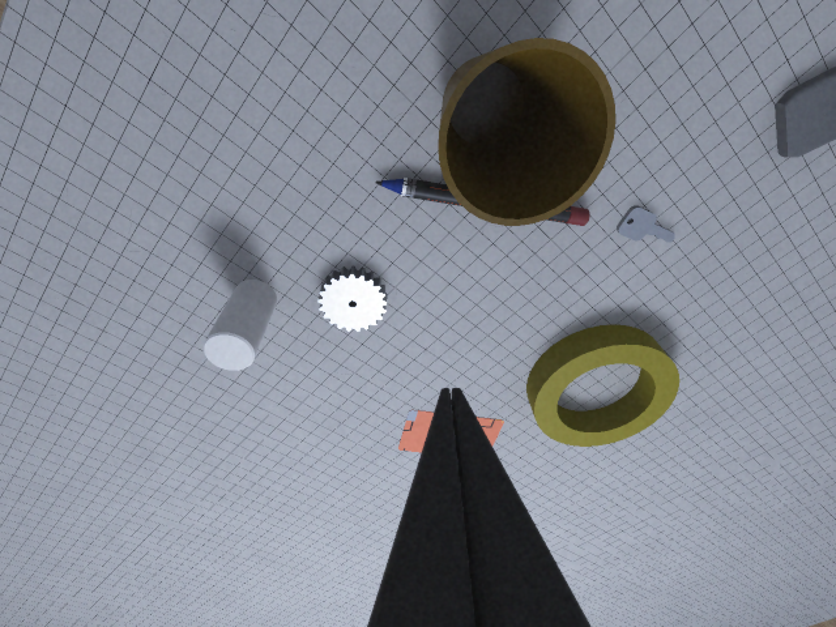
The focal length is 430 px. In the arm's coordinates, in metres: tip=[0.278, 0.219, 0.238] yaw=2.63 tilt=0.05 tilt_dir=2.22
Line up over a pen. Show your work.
Pen: pixel (444, 197)
Going straight down, the gripper lands at: (422, 213)
Offset right in the image ≈ 0.013 m
Offset up in the image ≈ 0.013 m
Image right, in the arm's axes = (cos(yaw), sin(yaw)) = (cos(2.63), sin(2.63)) = (-0.872, 0.490)
Image up, in the arm's axes = (-sin(yaw), cos(yaw)) = (-0.490, -0.872)
Move = offset right · image right + offset up · image up = 0.013 · (-0.872, 0.490) + 0.013 · (-0.490, -0.872) = (-0.018, -0.005) m
Target = tip + move = (0.278, 0.219) + (-0.018, -0.005) = (0.260, 0.214) m
Distance to move = √((-0.018)² + (-0.005)²) = 0.019 m
Lined up before the move (within 0.02 m)? 0.019 < 0.02, so yes
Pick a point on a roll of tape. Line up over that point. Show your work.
Roll of tape: pixel (587, 357)
Going straight down, the gripper lands at: (422, 213)
Offset right in the image ≈ 0.118 m
Offset up in the image ≈ -0.101 m
Image right, in the arm's axes = (cos(yaw), sin(yaw)) = (cos(2.63), sin(2.63)) = (-0.872, 0.490)
Image up, in the arm's axes = (-sin(yaw), cos(yaw)) = (-0.490, -0.872)
Move = offset right · image right + offset up · image up = 0.118 · (-0.872, 0.490) + (-0.101) · (-0.490, -0.872) = (-0.053, 0.146) m
Target = tip + move = (0.278, 0.219) + (-0.053, 0.146) = (0.225, 0.365) m
Distance to move = √((-0.053)² + 0.146²) = 0.155 m
Lined up before the move (within 0.02 m)? 0.155 ≥ 0.02, so no
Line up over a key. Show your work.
Key: pixel (642, 225)
Going straight down, the gripper lands at: (422, 213)
Offset right in the image ≈ 0.141 m
Offset up in the image ≈ -0.010 m
Image right, in the arm's axes = (cos(yaw), sin(yaw)) = (cos(2.63), sin(2.63)) = (-0.872, 0.490)
Image up, in the arm's axes = (-sin(yaw), cos(yaw)) = (-0.490, -0.872)
Move = offset right · image right + offset up · image up = 0.141 · (-0.872, 0.490) + (-0.010) · (-0.490, -0.872) = (-0.118, 0.078) m
Target = tip + move = (0.278, 0.219) + (-0.118, 0.078) = (0.160, 0.297) m
Distance to move = √((-0.118)² + 0.078²) = 0.141 m
Lined up before the move (within 0.02 m)? 0.141 ≥ 0.02, so no
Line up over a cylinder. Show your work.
Cylinder: pixel (241, 325)
Going straight down, the gripper lands at: (422, 213)
Offset right in the image ≈ -0.106 m
Offset up in the image ≈ -0.044 m
Image right, in the arm's axes = (cos(yaw), sin(yaw)) = (cos(2.63), sin(2.63)) = (-0.872, 0.490)
Image up, in the arm's axes = (-sin(yaw), cos(yaw)) = (-0.490, -0.872)
Move = offset right · image right + offset up · image up = -0.106 · (-0.872, 0.490) + (-0.044) · (-0.490, -0.872) = (0.114, -0.014) m
Target = tip + move = (0.278, 0.219) + (0.114, -0.014) = (0.392, 0.205) m
Distance to move = √(0.114² + (-0.014)²) = 0.115 m
Lined up before the move (within 0.02 m)? 0.115 ≥ 0.02, so no
